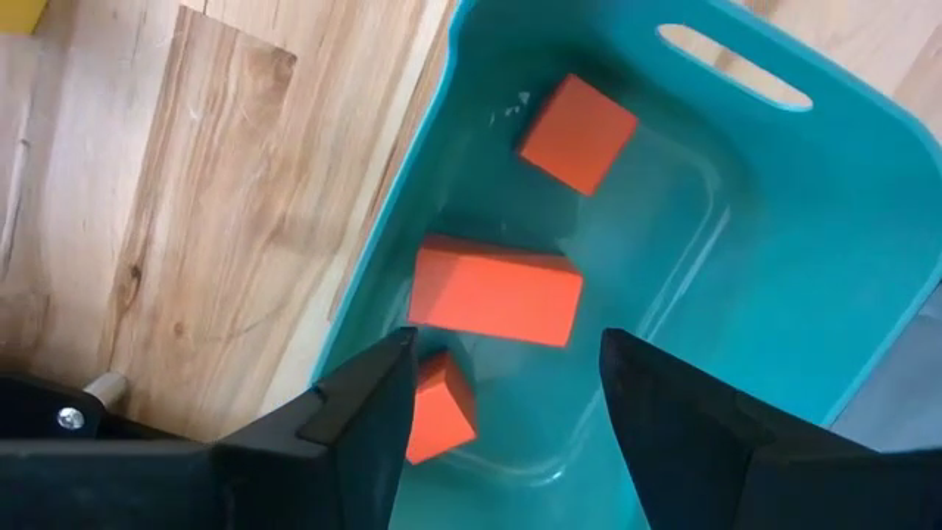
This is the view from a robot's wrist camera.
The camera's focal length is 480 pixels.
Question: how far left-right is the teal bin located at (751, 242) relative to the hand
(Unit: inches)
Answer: Close to 3.9 in right.

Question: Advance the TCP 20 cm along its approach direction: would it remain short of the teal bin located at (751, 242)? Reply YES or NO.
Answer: NO

